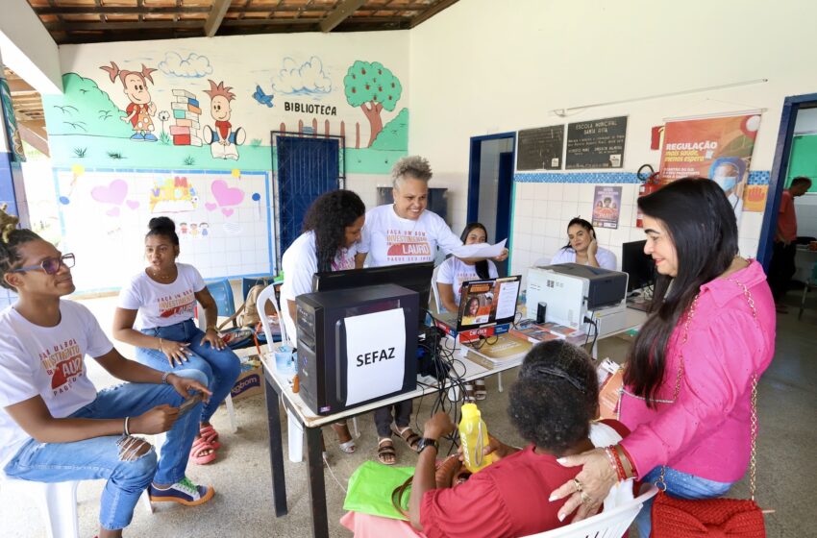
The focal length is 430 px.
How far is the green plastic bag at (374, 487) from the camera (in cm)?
128.1
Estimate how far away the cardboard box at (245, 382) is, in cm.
299.5
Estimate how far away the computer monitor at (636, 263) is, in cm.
294.7
